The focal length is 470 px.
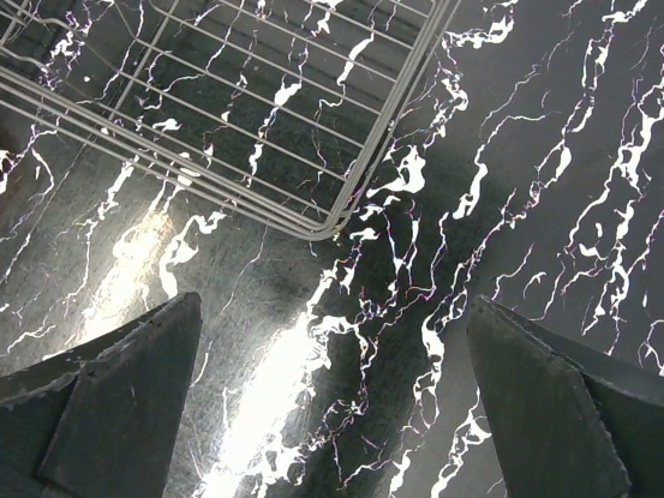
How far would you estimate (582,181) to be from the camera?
392 mm

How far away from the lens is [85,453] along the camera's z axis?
0.084 m

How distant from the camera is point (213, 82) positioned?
0.396 metres

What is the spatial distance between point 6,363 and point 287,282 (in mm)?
237

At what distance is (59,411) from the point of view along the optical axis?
7.6 centimetres

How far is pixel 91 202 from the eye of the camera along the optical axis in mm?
389

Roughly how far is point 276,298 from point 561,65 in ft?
1.029

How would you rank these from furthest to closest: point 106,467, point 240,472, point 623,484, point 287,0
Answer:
1. point 287,0
2. point 240,472
3. point 106,467
4. point 623,484

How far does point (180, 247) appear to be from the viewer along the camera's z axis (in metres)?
0.387

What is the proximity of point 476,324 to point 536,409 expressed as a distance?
45 millimetres

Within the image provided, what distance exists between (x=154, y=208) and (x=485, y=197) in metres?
0.275

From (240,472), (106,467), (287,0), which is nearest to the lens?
(106,467)

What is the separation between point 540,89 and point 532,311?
0.189 meters

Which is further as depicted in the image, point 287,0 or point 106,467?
point 287,0

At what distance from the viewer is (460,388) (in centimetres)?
38.0

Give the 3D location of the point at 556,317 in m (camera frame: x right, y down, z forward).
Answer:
(0.184, 0.056, 0.384)

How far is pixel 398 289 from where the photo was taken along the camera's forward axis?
385 millimetres

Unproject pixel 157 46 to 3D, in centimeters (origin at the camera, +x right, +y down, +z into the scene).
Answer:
(-14.9, -17.4, 39.8)

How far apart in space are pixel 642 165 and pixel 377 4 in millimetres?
265

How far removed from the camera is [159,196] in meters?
0.390

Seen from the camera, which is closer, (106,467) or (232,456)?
(106,467)

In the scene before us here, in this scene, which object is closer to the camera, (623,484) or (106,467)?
(623,484)

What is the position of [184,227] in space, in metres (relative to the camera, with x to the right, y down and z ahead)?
(-0.122, -0.018, 0.388)
